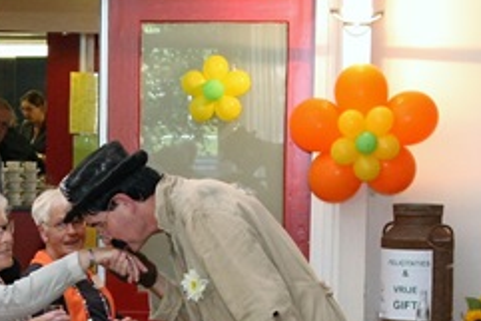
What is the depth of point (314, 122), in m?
8.18
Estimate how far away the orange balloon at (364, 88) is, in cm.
807.0
